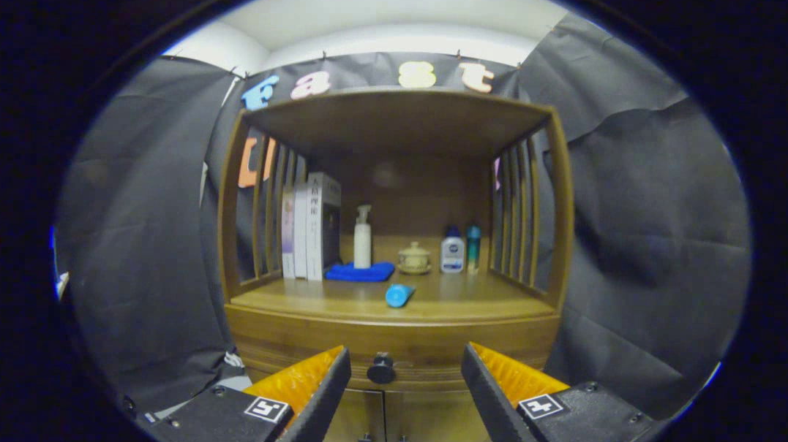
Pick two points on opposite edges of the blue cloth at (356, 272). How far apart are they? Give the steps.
Actual size ≈ 13.3 cm
Opposite edges: (327, 272), (392, 272)
Size in pixels = 392 - 327 = 65 px
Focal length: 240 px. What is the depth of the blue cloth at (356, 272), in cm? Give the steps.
Distance from the camera = focal length * actual size / size in pixels = 240 * 13.3 / 65 = 49.1 cm
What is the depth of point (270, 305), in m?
0.27
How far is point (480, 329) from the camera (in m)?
0.25
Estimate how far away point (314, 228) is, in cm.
43.2
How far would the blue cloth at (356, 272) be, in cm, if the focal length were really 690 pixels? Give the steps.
Distance from the camera = focal length * actual size / size in pixels = 690 * 13.3 / 65 = 141.2 cm
